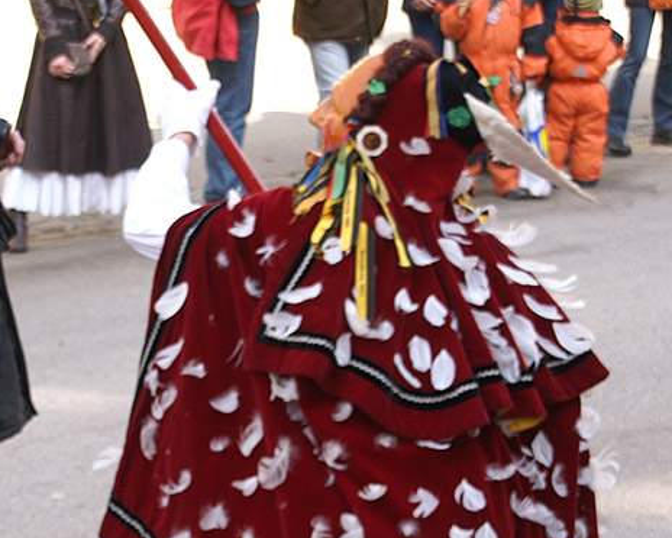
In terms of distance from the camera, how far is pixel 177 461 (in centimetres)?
305

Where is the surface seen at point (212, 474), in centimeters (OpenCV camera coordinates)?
(-22, 37, 303)

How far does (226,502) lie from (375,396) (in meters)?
0.34

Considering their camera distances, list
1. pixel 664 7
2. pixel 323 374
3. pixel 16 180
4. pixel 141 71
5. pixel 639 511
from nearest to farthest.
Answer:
pixel 323 374, pixel 639 511, pixel 16 180, pixel 664 7, pixel 141 71

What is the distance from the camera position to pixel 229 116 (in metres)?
9.03

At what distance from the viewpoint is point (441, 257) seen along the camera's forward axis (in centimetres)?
301

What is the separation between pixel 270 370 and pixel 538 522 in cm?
60

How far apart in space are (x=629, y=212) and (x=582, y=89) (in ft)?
2.56

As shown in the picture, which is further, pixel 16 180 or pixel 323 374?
pixel 16 180

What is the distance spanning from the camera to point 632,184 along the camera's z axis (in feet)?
32.4

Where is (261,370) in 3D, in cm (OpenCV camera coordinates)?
(-13, 17, 294)

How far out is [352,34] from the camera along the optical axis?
9462 mm

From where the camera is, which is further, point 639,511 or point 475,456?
point 639,511

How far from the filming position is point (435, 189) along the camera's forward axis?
303 cm

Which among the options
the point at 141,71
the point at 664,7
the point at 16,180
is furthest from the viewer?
the point at 141,71

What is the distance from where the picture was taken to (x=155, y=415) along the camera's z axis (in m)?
3.14

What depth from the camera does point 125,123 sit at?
8477 mm

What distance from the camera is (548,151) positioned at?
978 cm

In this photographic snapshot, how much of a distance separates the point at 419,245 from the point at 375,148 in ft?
0.62

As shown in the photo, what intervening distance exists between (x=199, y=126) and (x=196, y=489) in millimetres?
685

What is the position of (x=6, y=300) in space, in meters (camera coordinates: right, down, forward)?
(-0.73, 0.07, 3.76)

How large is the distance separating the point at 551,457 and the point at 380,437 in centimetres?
40

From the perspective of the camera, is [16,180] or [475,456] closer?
[475,456]
